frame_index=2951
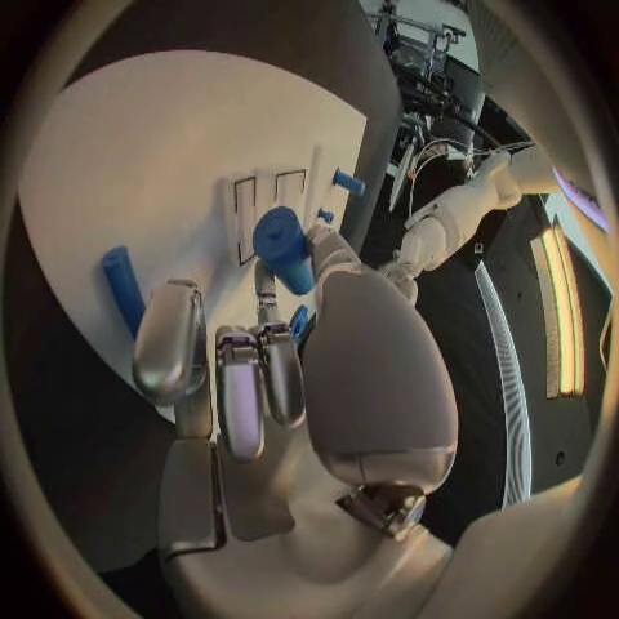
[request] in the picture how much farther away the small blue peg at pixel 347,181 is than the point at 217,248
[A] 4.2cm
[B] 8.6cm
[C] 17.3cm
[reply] B
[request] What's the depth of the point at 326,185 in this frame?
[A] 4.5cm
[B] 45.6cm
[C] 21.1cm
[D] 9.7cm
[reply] C
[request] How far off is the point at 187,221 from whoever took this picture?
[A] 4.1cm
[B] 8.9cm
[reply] B
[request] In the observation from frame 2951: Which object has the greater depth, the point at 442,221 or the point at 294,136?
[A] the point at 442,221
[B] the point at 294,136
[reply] A
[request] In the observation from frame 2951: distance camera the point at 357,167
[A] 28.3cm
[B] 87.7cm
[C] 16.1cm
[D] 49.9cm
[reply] A
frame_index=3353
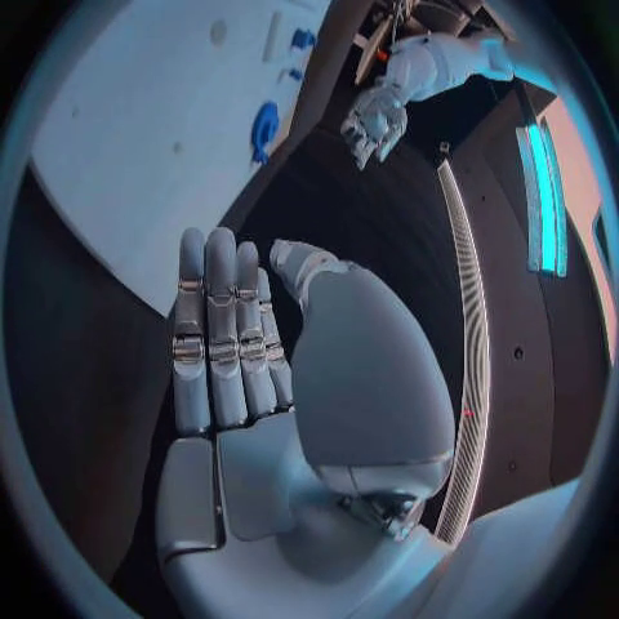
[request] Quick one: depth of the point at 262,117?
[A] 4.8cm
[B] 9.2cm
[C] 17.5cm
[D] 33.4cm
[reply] C
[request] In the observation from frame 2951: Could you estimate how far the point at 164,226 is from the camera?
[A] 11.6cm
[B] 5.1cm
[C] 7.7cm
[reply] C
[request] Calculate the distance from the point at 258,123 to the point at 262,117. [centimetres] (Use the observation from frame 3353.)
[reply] 0.8cm
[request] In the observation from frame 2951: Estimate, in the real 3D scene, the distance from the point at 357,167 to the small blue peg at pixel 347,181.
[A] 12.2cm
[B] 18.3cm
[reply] A
